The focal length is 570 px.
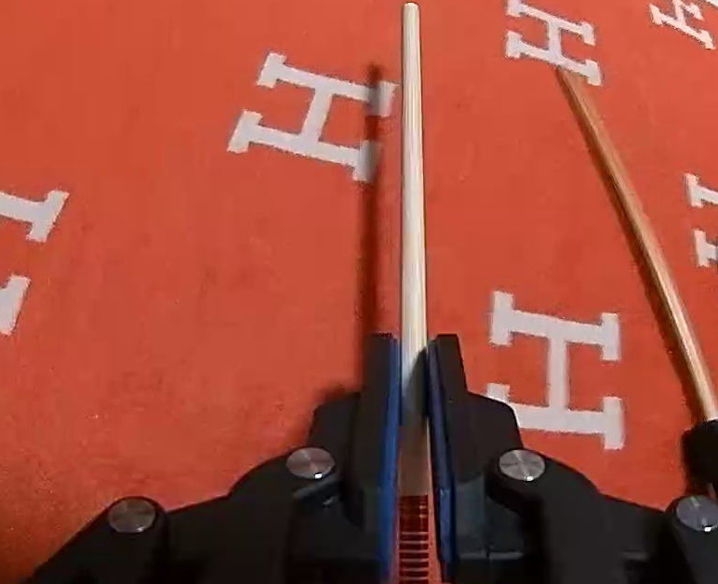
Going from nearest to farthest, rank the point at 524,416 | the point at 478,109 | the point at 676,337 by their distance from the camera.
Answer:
the point at 524,416 → the point at 676,337 → the point at 478,109

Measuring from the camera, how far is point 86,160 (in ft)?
0.51

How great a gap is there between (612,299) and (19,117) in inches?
8.03

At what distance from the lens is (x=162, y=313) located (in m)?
0.15

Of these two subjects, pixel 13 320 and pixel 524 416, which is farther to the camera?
pixel 524 416

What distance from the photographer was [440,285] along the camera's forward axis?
0.17m

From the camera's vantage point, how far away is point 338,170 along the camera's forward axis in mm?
174

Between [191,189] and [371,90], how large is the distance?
72 mm

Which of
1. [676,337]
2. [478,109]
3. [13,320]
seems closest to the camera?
[13,320]

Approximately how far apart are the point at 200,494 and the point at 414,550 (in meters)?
0.05

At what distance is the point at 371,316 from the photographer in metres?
0.16

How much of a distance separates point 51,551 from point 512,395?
130mm

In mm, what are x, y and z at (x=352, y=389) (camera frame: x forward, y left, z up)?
(149, 2, -26)

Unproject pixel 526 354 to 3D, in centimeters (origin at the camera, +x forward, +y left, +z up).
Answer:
(16.3, -4.9, -1.9)

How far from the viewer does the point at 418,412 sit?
11.9 cm

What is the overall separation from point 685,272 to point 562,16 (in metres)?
0.13

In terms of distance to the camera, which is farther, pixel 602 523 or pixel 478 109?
pixel 478 109

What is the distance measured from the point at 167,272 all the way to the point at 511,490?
0.11 metres

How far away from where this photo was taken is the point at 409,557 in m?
0.11

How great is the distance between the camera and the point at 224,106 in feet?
0.57

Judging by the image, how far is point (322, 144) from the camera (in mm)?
176

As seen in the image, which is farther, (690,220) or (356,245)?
(690,220)

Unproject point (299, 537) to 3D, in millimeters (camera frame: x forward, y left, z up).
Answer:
(76, 9, -35)
